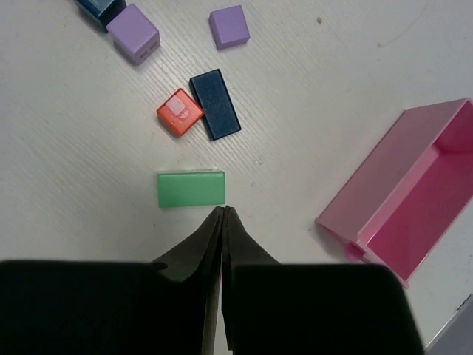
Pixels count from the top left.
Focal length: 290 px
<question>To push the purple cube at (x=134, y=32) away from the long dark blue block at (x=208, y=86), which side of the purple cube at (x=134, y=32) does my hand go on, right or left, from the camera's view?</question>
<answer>right</answer>
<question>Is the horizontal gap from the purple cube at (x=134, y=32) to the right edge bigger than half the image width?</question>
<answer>yes</answer>
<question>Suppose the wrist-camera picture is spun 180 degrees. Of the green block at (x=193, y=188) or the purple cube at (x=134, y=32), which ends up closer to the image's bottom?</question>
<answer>the purple cube</answer>
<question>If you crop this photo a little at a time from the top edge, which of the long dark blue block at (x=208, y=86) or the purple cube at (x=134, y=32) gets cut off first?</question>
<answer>the purple cube</answer>
